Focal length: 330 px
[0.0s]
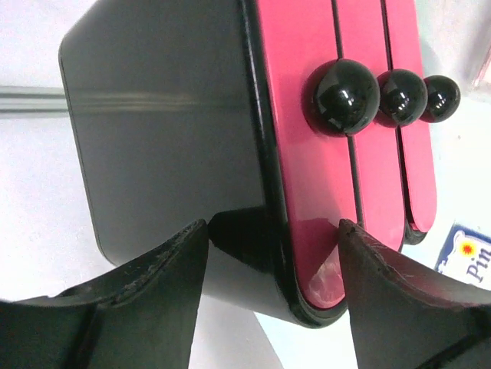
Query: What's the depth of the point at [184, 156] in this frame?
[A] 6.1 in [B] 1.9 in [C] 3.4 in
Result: A
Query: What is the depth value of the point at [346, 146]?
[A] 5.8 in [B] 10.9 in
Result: A
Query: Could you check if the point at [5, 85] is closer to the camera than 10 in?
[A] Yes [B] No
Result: B
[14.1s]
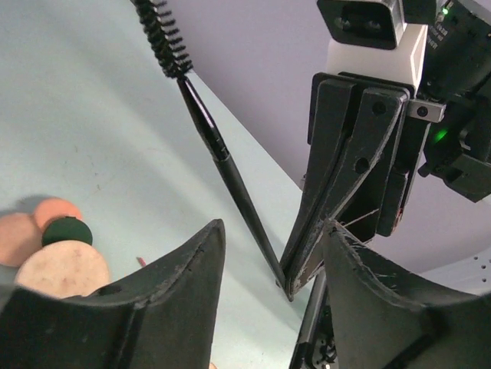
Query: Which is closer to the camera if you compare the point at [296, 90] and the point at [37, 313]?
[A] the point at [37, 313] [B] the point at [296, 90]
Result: A
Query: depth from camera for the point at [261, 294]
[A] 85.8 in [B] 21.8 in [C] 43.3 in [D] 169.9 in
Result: B
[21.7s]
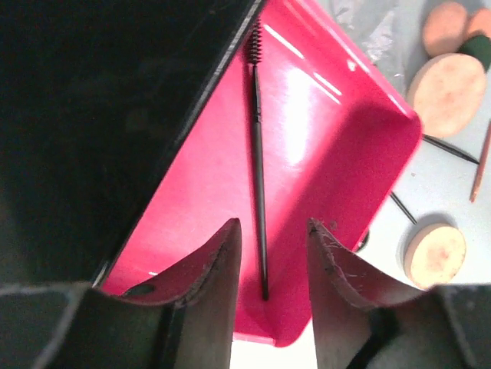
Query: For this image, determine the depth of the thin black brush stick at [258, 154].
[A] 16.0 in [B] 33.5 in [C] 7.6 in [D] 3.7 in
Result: C
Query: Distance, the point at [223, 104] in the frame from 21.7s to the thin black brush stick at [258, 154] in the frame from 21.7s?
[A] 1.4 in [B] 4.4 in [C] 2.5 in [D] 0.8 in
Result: A
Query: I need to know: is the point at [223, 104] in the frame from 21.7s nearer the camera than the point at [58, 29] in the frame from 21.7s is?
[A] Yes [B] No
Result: B
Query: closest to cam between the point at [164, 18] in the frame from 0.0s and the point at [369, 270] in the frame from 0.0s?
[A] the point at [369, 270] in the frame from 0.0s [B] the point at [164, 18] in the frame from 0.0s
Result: A
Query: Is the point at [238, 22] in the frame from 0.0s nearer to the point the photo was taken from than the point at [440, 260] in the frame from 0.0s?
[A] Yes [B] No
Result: A
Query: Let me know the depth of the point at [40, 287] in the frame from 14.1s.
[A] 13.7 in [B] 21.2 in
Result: A
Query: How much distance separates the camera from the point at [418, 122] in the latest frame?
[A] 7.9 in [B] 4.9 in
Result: A
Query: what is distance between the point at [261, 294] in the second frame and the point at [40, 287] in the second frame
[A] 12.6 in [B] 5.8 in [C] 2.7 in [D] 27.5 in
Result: A
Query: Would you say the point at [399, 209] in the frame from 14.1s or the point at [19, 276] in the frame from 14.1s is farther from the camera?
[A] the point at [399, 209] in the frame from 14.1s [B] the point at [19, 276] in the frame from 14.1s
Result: B
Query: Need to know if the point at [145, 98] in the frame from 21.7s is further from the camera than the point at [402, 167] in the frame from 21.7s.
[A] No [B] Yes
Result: A
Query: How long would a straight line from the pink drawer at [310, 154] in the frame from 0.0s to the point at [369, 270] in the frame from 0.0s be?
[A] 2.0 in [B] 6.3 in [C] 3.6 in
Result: A
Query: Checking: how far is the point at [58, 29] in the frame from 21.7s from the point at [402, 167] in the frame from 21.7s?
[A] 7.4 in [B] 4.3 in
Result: A
